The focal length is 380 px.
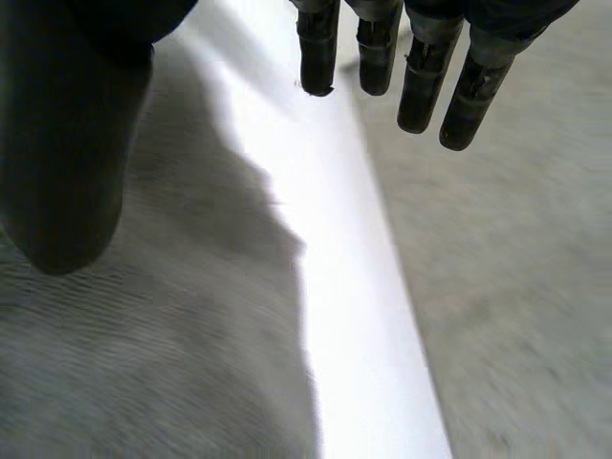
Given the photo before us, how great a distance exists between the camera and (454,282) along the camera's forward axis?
0.623m

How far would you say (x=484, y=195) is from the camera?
63.6 centimetres

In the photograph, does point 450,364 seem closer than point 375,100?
Yes

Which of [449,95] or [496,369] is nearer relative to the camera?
[496,369]

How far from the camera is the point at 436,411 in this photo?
1.844 feet

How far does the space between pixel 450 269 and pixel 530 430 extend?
24.9cm

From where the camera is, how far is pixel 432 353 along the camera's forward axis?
609mm

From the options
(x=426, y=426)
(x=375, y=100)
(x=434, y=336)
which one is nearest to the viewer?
(x=426, y=426)

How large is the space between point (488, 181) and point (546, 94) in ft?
0.570

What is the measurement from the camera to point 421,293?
0.647 m

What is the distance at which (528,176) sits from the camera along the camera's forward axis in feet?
1.993

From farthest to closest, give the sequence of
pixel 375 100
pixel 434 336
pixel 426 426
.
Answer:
pixel 375 100, pixel 434 336, pixel 426 426

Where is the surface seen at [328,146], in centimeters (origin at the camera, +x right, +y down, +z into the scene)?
(4.0, -12.3, 58.5)

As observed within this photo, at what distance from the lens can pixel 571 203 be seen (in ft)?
1.850

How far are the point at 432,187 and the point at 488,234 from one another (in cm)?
13.0

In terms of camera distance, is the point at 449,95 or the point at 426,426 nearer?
the point at 426,426

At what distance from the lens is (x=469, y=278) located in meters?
0.612

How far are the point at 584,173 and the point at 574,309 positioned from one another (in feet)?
0.676

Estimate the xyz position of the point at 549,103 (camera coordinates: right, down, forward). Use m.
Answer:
(0.410, -0.204, 0.621)

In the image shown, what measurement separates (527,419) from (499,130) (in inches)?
18.00

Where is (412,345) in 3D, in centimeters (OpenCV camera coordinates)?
(16.9, 18.3, 57.7)

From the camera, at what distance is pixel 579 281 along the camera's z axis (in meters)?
0.531

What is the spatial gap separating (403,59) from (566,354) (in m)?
0.624
